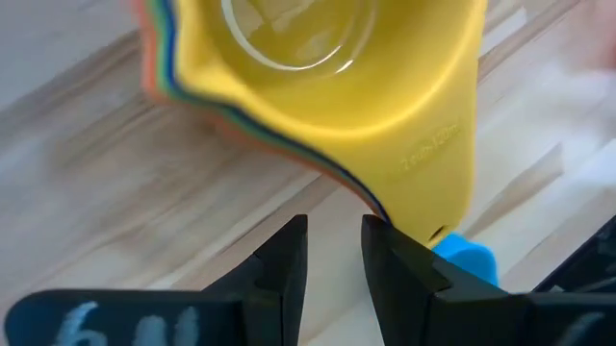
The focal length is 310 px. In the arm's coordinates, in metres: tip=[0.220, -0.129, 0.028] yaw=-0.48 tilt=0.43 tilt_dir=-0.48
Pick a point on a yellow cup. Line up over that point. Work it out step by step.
Yellow cup: at (347, 71)
Going straight down, the gripper lands at: (295, 188)
Gap right in the picture ≈ 0.015 m
Gap up in the picture ≈ 0.052 m
Picture right, in the arm's axes = (cos(yaw), sin(yaw)) = (cos(-0.48), sin(-0.48)) = (0.887, -0.462)
Picture up, in the arm's axes = (-sin(yaw), cos(yaw)) = (0.462, 0.887)
Move = gap right · picture right + gap up · picture up = 0.015 · (0.887, -0.462) + 0.052 · (0.462, 0.887) = (0.037, 0.039) m
New position = tip + move = (0.220, -0.129) + (0.037, 0.039) = (0.257, -0.090) m
Length of the move = √(0.037² + 0.039²) = 0.054 m
Lined up already (within 0.02 m)? 0.054 ≥ 0.02, so no
